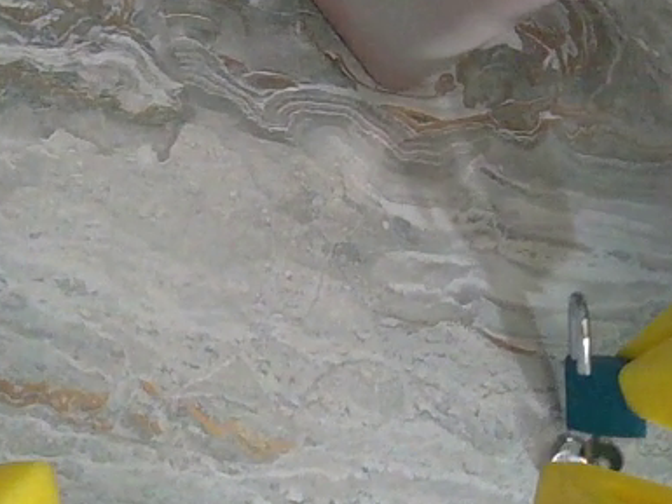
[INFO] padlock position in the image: (599, 393)
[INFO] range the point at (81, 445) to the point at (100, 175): 2.8 inches
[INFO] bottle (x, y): not in frame
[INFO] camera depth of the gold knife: can't see any gold knife
